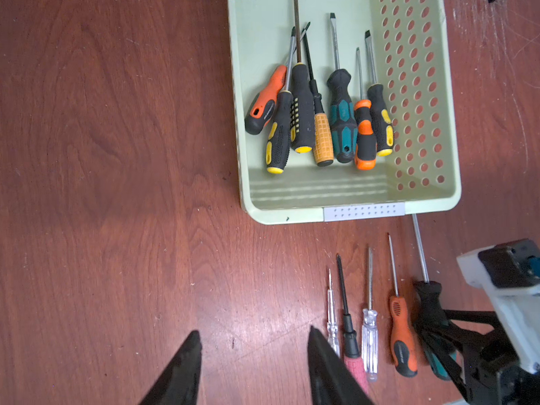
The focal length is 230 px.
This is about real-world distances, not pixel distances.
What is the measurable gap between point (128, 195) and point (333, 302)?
0.254 metres

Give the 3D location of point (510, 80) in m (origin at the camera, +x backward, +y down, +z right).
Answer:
(-0.375, -0.177, 0.371)

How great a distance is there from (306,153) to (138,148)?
0.191m

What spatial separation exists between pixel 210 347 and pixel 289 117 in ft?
0.824

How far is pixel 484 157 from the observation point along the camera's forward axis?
13.83 inches

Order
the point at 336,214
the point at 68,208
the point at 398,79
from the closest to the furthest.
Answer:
the point at 336,214 → the point at 68,208 → the point at 398,79

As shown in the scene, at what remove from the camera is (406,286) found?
301mm

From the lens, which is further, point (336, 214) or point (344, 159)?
point (344, 159)

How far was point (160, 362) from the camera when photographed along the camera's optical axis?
0.737ft

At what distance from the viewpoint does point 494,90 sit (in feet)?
1.200

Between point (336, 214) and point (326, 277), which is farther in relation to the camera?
point (326, 277)

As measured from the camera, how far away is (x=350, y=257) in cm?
28.5

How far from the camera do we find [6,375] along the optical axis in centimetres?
19.2

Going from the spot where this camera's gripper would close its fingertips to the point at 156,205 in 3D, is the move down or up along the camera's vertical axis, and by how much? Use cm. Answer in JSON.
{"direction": "up", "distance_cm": 4.8}

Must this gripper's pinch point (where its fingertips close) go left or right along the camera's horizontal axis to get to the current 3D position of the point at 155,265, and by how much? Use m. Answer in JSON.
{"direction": "left", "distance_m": 0.115}

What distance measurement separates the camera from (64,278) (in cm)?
20.9

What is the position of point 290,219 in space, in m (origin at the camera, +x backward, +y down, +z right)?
(-0.184, 0.013, 0.016)

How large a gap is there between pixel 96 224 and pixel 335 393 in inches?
9.88

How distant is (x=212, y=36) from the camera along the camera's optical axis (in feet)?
0.863

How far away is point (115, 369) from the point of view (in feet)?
0.703

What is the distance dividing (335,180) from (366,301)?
0.145 meters

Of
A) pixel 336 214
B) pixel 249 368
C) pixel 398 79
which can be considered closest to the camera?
pixel 336 214

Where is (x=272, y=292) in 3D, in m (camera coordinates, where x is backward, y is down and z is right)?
(-0.258, 0.096, 0.002)

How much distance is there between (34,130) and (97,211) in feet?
0.315

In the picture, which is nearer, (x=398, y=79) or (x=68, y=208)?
(x=68, y=208)

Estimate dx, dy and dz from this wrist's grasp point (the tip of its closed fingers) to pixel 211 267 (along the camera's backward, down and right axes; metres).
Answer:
(-0.149, 0.015, -0.059)

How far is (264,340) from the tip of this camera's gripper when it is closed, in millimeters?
183
